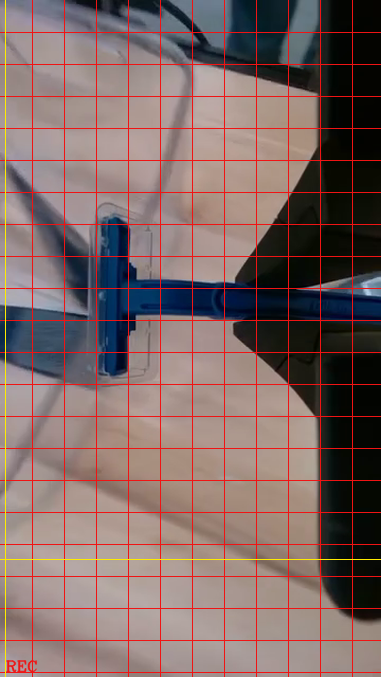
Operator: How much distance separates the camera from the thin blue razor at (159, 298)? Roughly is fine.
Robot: 9 centimetres.
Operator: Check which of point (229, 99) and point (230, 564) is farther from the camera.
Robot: Point (229, 99).
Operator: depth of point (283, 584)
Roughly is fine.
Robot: 18 centimetres.
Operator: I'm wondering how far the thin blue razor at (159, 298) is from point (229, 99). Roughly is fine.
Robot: 26 centimetres.
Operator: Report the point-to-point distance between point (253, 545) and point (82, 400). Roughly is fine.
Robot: 13 centimetres.
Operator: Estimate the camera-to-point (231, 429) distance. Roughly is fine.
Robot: 20 centimetres.
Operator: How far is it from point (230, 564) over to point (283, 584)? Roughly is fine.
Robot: 3 centimetres.
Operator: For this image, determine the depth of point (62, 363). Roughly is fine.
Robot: 21 centimetres.
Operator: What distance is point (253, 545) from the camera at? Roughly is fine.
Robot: 19 centimetres.
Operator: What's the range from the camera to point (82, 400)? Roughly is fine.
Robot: 21 centimetres.
